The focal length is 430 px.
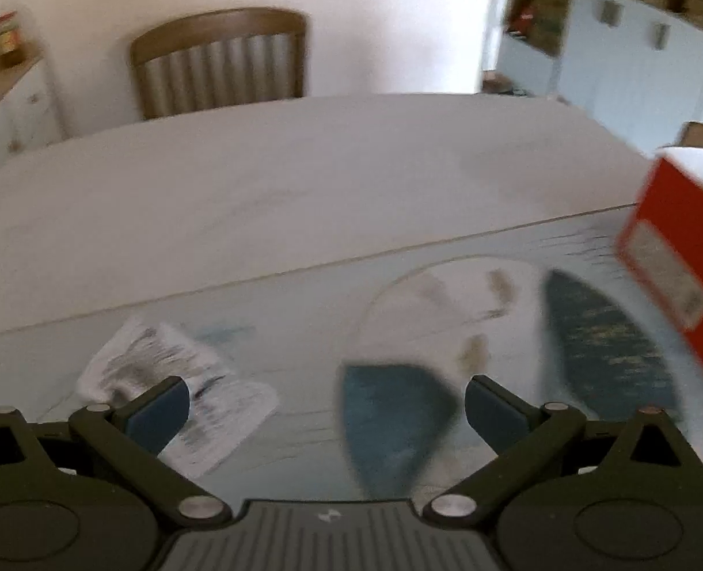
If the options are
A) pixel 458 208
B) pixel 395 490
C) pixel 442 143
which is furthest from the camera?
pixel 442 143

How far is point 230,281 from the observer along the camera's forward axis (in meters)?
0.288

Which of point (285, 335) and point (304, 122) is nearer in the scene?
point (285, 335)

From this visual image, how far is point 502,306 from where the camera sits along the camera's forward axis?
0.290 m

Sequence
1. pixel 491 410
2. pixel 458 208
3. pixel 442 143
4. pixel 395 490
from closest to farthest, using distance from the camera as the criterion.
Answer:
pixel 491 410 < pixel 395 490 < pixel 458 208 < pixel 442 143

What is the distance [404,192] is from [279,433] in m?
0.243

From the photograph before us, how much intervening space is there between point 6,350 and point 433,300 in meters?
0.303

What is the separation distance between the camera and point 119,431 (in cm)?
7.8

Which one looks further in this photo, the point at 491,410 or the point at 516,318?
the point at 516,318

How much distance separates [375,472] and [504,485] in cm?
15.0

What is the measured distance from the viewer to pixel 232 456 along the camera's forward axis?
201 millimetres

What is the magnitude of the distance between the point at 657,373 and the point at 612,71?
7.698ft

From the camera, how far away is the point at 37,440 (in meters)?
0.067

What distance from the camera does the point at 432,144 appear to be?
44.6cm

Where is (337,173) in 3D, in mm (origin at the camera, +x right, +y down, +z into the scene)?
(-12, -104, 390)

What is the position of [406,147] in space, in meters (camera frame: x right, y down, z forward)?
(0.059, -0.144, 0.435)

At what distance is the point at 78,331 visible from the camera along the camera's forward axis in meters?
0.245

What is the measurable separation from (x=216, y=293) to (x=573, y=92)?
266.2cm

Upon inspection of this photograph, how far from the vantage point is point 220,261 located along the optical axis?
30.2 cm

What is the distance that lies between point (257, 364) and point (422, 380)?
0.096 metres

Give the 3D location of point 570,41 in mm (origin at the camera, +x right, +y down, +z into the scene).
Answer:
(1333, -1439, 2030)

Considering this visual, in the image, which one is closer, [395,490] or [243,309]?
[395,490]

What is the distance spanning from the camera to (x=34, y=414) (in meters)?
0.199
